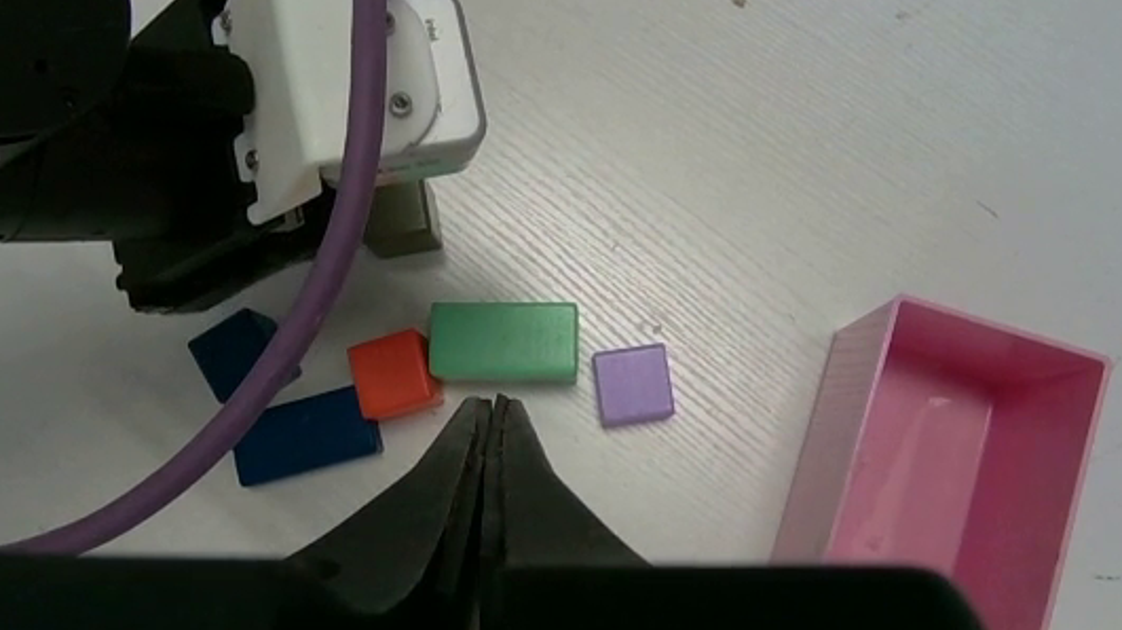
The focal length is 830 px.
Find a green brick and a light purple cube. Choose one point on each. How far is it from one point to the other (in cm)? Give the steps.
Green brick: pixel (478, 341), depth ≈ 33.1 cm
Light purple cube: pixel (634, 387), depth ≈ 33.9 cm
Offset across the image ≈ 6.6 cm
Depth offset = 33.9 - 33.1 = 0.8 cm
Total distance = sqrt(offset across the image^2 + depth offset^2) = sqrt(6.6^2 + 0.8^2) = 6.6 cm
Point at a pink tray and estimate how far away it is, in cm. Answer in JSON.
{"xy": [954, 425], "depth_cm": 34.3}
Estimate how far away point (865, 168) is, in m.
0.363
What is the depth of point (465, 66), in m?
0.201
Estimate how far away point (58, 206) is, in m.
0.208
